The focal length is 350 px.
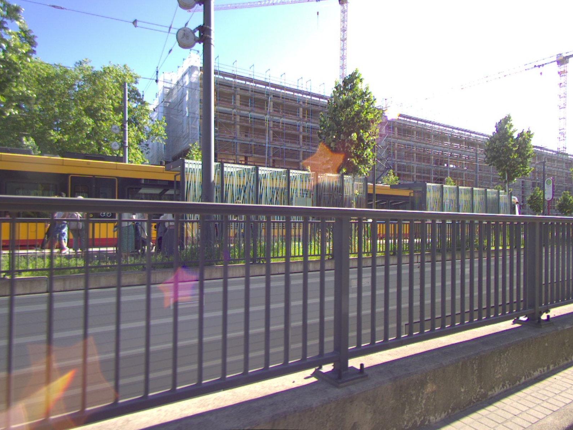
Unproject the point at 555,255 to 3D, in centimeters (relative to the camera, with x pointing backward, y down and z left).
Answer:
(-392, 42, -286)

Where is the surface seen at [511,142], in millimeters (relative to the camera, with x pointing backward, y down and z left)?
(-16749, -3168, -10276)

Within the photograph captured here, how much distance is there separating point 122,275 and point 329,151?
764 centimetres

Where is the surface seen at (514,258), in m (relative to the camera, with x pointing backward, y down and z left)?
(-3.39, 0.39, -2.11)

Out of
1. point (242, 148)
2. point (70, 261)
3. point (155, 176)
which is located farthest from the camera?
point (242, 148)

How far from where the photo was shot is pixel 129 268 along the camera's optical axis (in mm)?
7199

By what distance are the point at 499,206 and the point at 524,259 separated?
18051 millimetres

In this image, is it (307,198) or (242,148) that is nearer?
(307,198)

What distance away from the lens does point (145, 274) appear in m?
6.86

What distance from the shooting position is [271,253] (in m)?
8.97

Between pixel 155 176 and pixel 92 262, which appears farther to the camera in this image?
pixel 155 176

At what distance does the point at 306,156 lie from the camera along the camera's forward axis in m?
62.0

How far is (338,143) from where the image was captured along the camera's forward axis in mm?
11186

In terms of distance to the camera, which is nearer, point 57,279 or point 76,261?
point 57,279

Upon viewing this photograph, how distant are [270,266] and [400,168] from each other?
60979 millimetres

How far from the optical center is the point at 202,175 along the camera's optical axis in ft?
30.1

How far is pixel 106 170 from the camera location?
40.1ft

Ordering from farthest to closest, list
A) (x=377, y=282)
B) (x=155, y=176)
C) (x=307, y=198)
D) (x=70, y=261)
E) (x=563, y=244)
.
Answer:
(x=155, y=176)
(x=307, y=198)
(x=377, y=282)
(x=70, y=261)
(x=563, y=244)

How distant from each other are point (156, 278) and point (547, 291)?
619cm

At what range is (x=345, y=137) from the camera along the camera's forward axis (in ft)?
35.3

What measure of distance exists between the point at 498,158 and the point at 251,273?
14.5m

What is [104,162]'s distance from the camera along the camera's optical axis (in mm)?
12158

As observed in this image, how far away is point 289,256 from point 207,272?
2.59 metres
